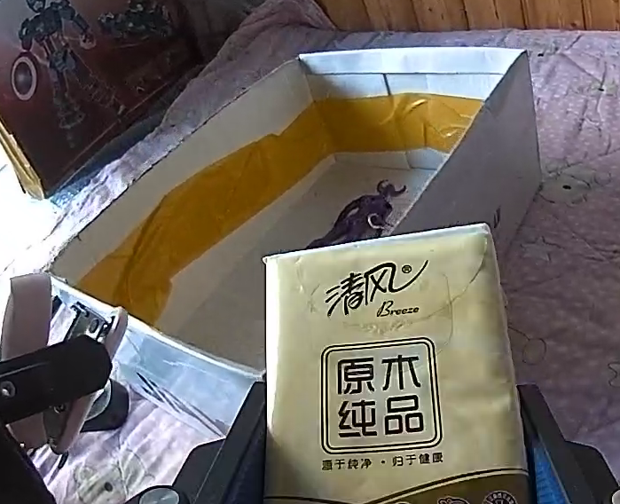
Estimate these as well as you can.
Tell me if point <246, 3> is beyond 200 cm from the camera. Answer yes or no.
No.

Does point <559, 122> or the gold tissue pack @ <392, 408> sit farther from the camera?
Point <559, 122>.

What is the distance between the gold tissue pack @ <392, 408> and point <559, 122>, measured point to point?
~47.6 cm.

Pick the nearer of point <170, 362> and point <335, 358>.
Point <335, 358>.

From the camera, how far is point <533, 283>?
~34.8 cm.

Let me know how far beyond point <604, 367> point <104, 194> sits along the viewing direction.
~44.0 cm.

